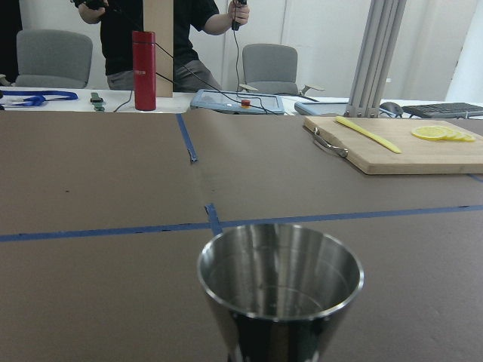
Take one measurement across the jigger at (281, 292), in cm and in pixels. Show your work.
Actual size ≈ 6.2 cm
Edge pixels: (205, 292), (358, 292)
Size in pixels = 358 − 205 = 153 px
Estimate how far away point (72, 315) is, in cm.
22.7
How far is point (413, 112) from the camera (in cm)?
134.0
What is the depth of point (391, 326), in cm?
24.3
